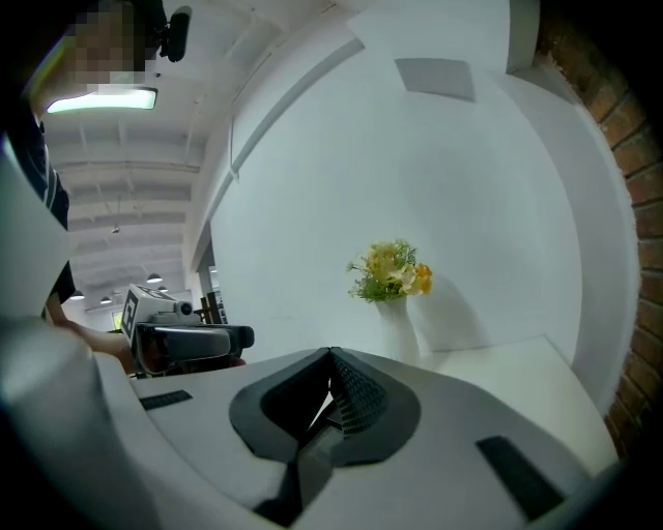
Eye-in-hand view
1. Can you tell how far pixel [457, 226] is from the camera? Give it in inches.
13.8 inches
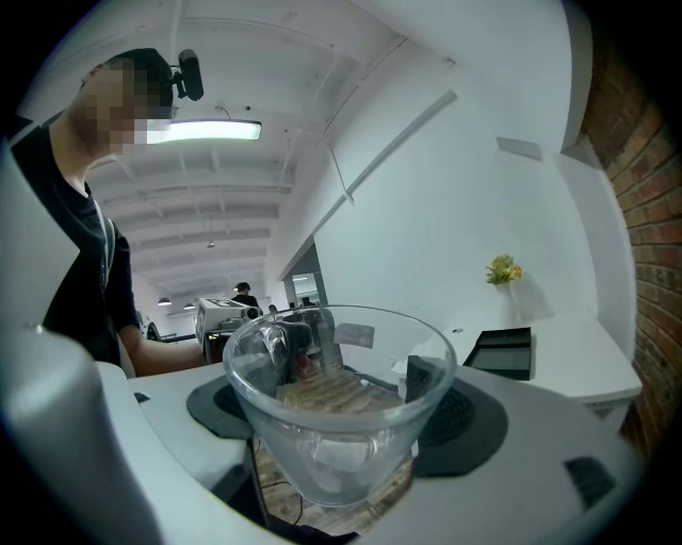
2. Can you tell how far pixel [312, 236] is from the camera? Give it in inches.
98.2 inches
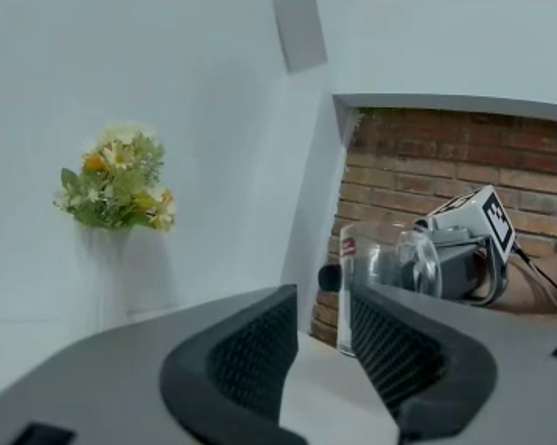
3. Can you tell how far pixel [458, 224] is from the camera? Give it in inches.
7.6 inches
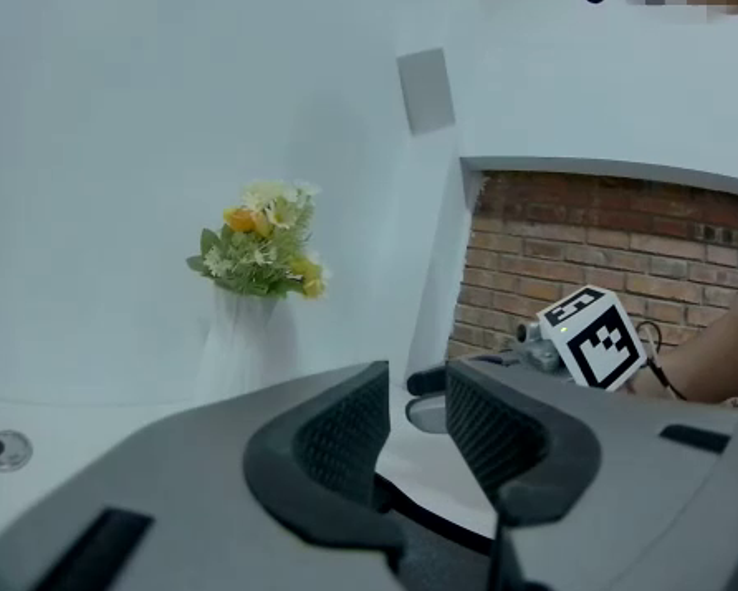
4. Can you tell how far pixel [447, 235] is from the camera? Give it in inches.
25.3 inches
